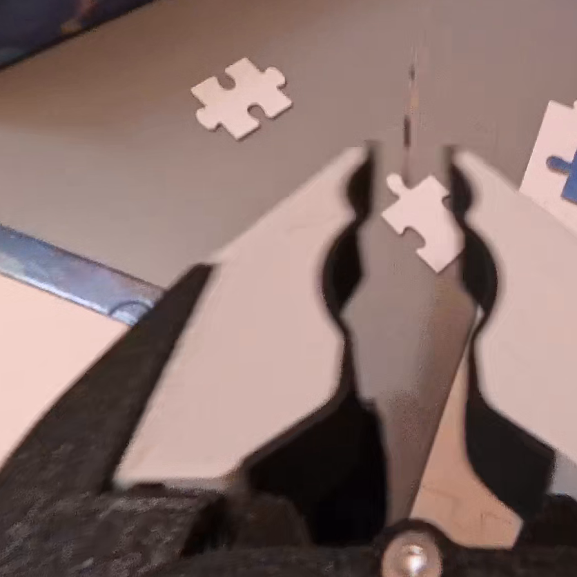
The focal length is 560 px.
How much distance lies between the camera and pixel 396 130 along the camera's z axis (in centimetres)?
21.9

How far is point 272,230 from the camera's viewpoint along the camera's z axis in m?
0.11

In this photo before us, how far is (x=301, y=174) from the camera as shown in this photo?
215mm

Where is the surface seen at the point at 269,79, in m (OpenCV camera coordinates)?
(-0.007, -0.088, 0.230)

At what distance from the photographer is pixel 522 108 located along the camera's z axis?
0.22 meters

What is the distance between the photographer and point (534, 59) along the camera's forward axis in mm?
225

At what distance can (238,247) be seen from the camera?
0.10m

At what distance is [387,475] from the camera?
0.585ft

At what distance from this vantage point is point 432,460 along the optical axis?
0.584 feet

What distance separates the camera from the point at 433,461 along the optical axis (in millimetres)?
178
